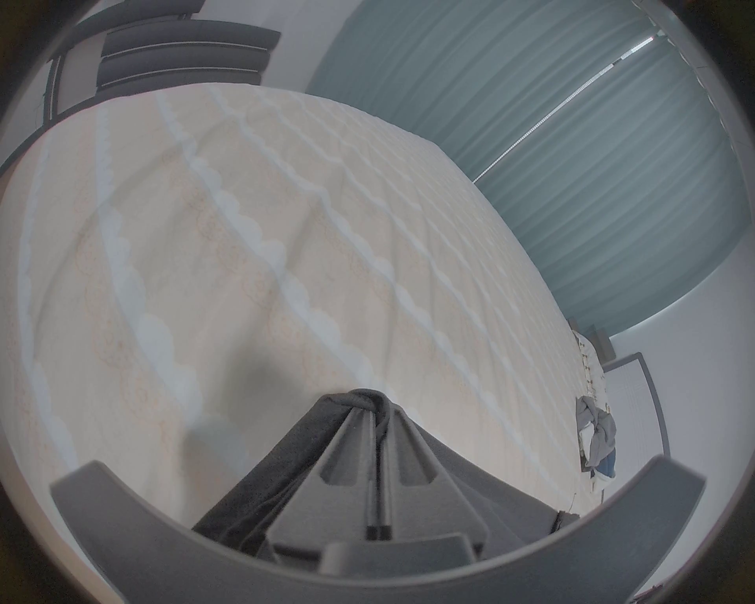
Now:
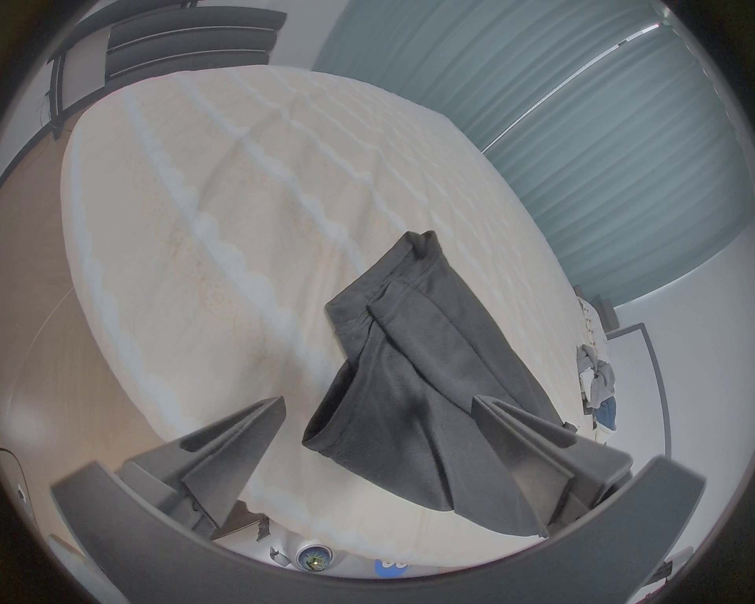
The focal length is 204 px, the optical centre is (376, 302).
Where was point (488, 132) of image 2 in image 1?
[481, 160]
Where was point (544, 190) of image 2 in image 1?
[538, 219]
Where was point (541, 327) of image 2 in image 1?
[541, 406]
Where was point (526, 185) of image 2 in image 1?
[520, 215]
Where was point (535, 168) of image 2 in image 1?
[529, 196]
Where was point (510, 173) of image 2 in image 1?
[502, 202]
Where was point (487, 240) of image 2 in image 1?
[481, 308]
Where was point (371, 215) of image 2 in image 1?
[268, 333]
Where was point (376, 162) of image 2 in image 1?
[311, 213]
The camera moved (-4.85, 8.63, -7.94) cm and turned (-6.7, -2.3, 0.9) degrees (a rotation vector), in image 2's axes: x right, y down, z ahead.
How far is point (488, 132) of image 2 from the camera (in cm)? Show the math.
Match in image 1: (481, 160)
Lens distortion: too large to triangulate
Depth: about 98.0 cm
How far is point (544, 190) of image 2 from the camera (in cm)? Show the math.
Match in image 1: (538, 219)
Lens distortion: too large to triangulate
Depth: about 102.4 cm
